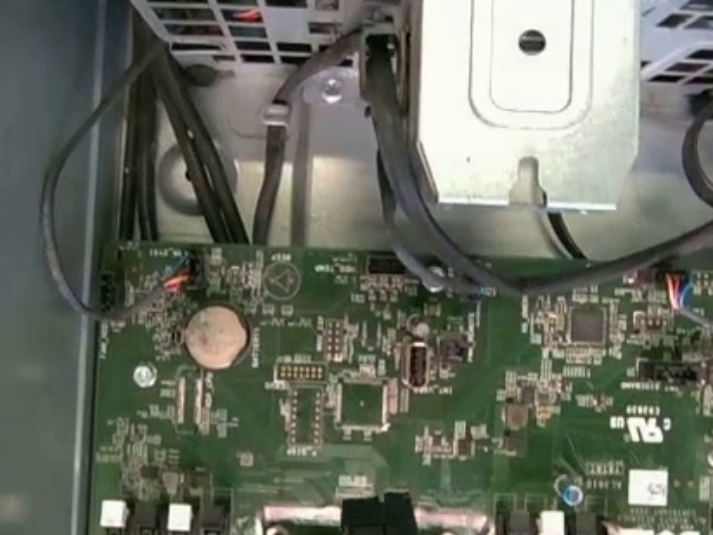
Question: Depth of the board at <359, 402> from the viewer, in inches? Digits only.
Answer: 9.0

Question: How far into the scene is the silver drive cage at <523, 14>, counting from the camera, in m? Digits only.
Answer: 0.148

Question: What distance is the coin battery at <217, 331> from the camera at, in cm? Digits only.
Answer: 22.1

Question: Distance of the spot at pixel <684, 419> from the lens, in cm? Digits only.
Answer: 23.3

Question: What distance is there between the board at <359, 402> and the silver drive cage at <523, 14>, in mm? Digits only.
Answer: 133

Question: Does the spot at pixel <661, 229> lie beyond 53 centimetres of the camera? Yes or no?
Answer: No.

